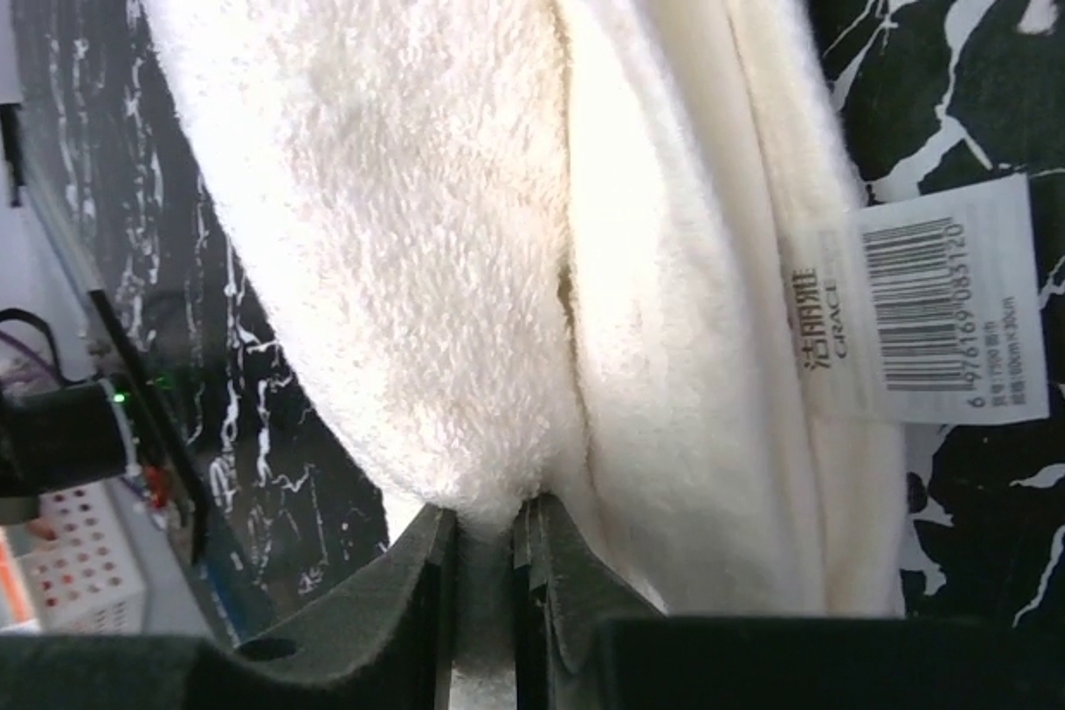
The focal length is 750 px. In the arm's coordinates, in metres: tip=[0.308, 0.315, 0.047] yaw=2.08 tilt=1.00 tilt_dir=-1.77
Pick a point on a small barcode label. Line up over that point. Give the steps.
Small barcode label: pixel (921, 311)
Spot straight below the gripper: (598, 471)
Error right in the picture ~ 0.067 m
Error up in the picture ~ 0.045 m
Picture right, in the arm's axes = (cos(yaw), sin(yaw)) = (cos(2.08), sin(2.08)) = (-0.487, 0.873)
Picture up, in the arm's axes = (-sin(yaw), cos(yaw)) = (-0.873, -0.487)
Move = error right * picture right + error up * picture up = 0.067 * (-0.487, 0.873) + 0.045 * (-0.873, -0.487) = (-0.072, 0.037) m
New position = tip + move = (0.308, 0.315) + (-0.072, 0.037) = (0.236, 0.352) m
Distance to move = sqrt((-0.072)**2 + 0.037**2) = 0.081 m
Lined up before the move (within 0.02 m)? 0.081 >= 0.02, so no
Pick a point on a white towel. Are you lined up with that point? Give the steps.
White towel: pixel (454, 147)
Spot straight below the gripper: (598, 471)
Error right in the picture ~ 0.003 m
Error up in the picture ~ 0.067 m
Picture right, in the arm's axes = (cos(yaw), sin(yaw)) = (cos(2.08), sin(2.08)) = (-0.487, 0.873)
Picture up, in the arm's axes = (-sin(yaw), cos(yaw)) = (-0.873, -0.487)
Move = error right * picture right + error up * picture up = 0.003 * (-0.487, 0.873) + 0.067 * (-0.873, -0.487) = (-0.060, -0.030) m
New position = tip + move = (0.308, 0.315) + (-0.060, -0.030) = (0.248, 0.285) m
Distance to move = sqrt((-0.060)**2 + (-0.030)**2) = 0.067 m
Lined up (within 0.02 m)? 0.067 >= 0.02, so no
